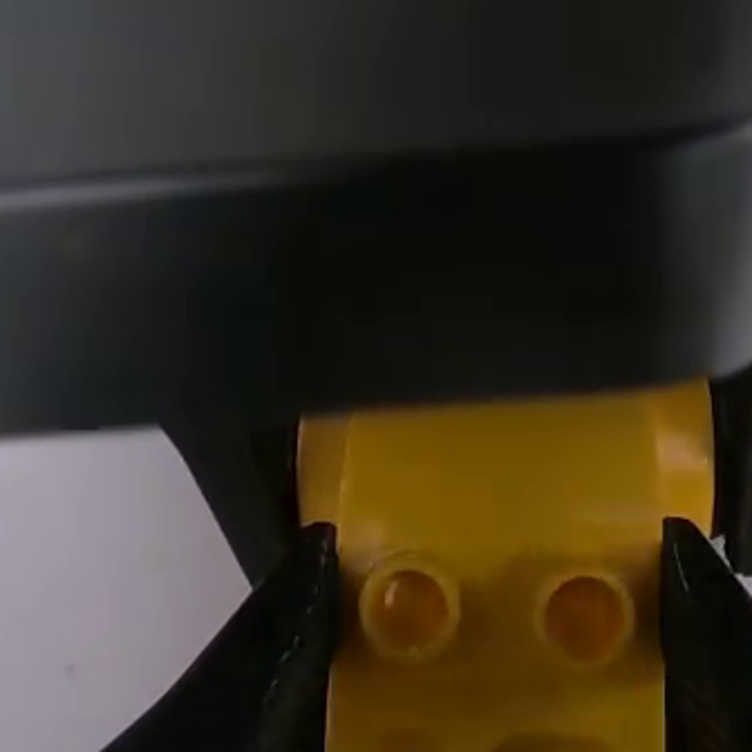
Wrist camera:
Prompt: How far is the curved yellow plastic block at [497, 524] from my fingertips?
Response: 1.2 cm

